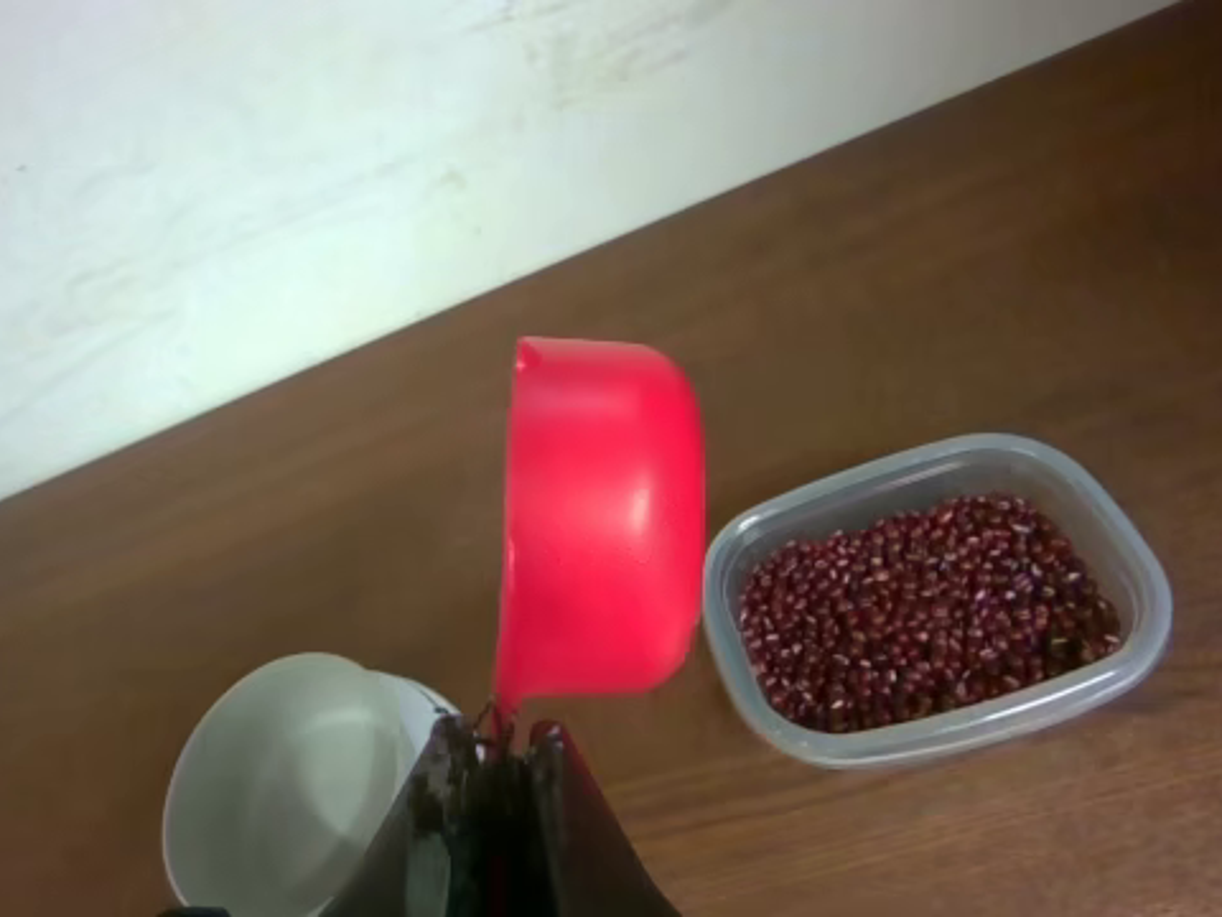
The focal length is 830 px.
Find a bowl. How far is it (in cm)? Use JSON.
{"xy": [966, 467], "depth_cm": 35.3}
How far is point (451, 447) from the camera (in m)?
0.563
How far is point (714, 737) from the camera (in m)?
0.390
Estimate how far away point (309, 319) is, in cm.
63.7
